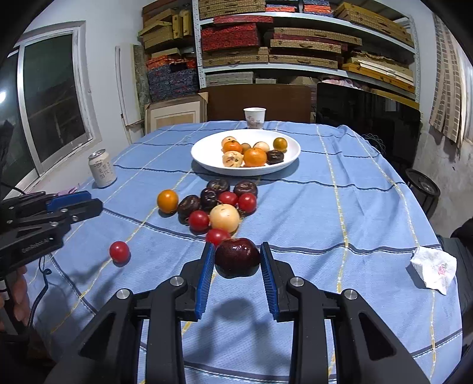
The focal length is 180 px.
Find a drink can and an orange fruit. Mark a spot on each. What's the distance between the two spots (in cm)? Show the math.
Drink can: pixel (102, 169), depth ≈ 35.8 cm
Orange fruit: pixel (255, 156), depth ≈ 34.6 cm
Gap across the image ≈ 37.0 cm
Depth gap = 35.8 − 34.6 = 1.2 cm
Straight-line distance = √(gap across the image² + depth gap²) = √(37.0² + 1.2²) = 37.0 cm
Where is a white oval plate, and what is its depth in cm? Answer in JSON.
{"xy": [206, 151], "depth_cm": 43.8}
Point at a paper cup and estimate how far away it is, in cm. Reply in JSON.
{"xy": [253, 115], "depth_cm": 54.4}
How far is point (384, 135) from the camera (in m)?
1.000
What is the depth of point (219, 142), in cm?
48.0
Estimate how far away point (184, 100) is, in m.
1.324
